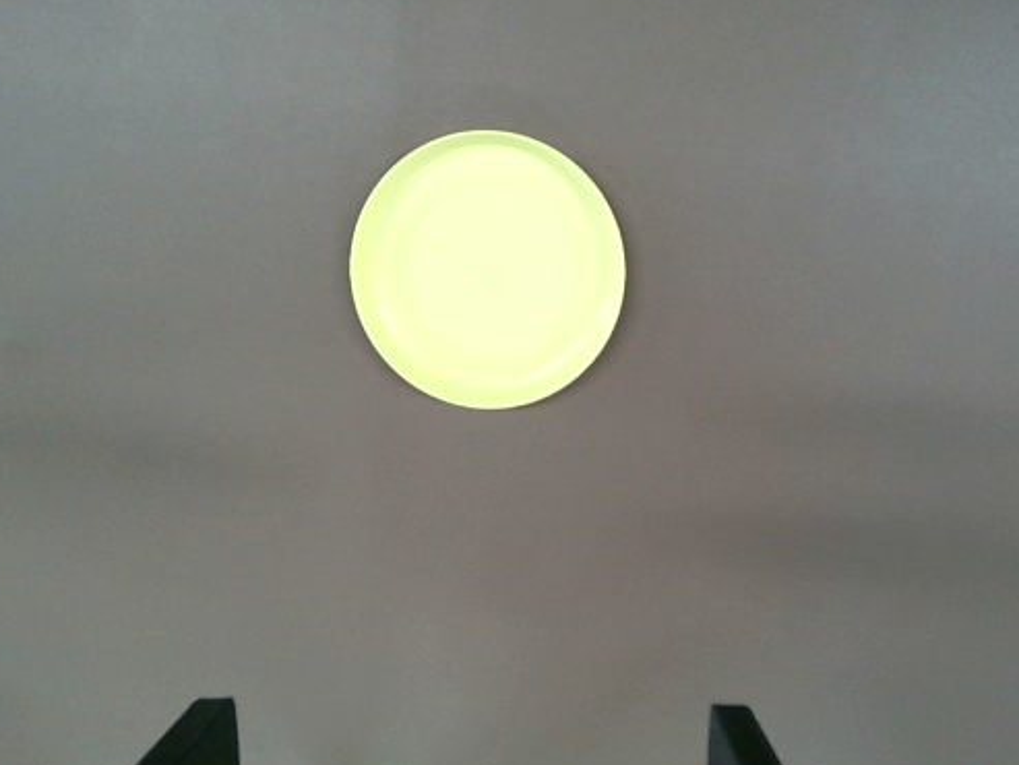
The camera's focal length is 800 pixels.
Edge to edge, the yellow plate spans 18.4 cm.
